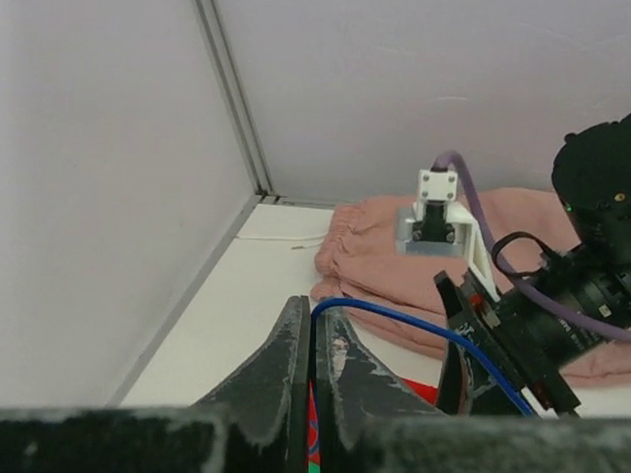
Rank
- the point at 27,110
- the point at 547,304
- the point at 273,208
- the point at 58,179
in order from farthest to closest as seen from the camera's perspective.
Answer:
the point at 273,208
the point at 58,179
the point at 27,110
the point at 547,304

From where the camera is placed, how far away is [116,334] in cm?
74.3

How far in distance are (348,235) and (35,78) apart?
0.438 metres

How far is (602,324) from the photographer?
299 millimetres

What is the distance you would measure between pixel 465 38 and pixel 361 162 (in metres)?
0.276

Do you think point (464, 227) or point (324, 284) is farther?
point (324, 284)

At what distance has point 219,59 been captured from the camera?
88.4 cm

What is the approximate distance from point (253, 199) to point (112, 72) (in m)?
0.380

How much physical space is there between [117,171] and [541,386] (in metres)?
0.590

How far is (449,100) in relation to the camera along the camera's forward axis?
81.1cm

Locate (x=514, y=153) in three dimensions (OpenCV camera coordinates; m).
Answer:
(0.302, -0.126, 0.831)

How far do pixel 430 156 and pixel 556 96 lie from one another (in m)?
0.209

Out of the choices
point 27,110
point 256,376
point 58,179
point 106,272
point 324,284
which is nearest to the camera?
point 256,376

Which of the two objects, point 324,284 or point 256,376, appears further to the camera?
point 324,284

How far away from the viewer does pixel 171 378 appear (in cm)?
73.2

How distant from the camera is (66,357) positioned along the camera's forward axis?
67.0cm

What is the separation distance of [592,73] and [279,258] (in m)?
0.510

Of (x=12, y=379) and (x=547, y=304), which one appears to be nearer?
(x=547, y=304)

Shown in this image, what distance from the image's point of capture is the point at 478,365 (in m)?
0.299

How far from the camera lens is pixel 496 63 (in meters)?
0.751

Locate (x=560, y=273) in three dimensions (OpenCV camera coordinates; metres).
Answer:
(0.143, 0.022, 0.318)

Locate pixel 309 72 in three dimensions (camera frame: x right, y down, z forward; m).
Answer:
(-0.010, -0.257, 0.863)

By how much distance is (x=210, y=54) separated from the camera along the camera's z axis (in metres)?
0.878
